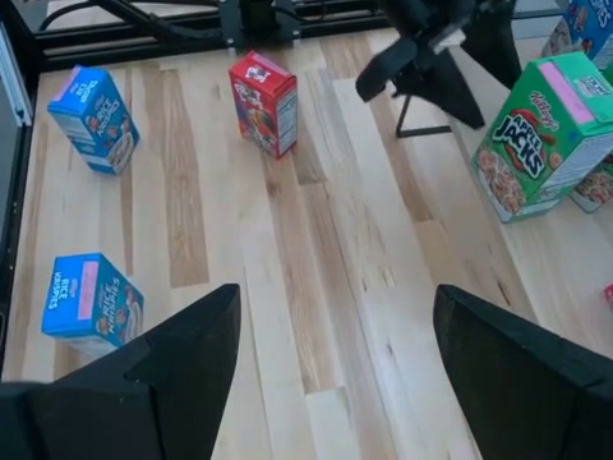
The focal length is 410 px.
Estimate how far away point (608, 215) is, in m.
0.376
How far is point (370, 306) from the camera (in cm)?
49.0
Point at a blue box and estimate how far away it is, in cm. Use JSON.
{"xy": [93, 311], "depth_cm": 36.3}
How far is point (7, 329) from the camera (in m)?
0.468
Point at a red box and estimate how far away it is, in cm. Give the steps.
Pixel: (263, 83)
Edges: (258, 54), (278, 157)
Size in the image = √((278 - 258)² + (157 - 54)²) = 105 px
True size ≈ 13.5 cm
Distance from the camera = focal length × true size / size in the image = 410 × 13.5 / 105 = 52.7 cm
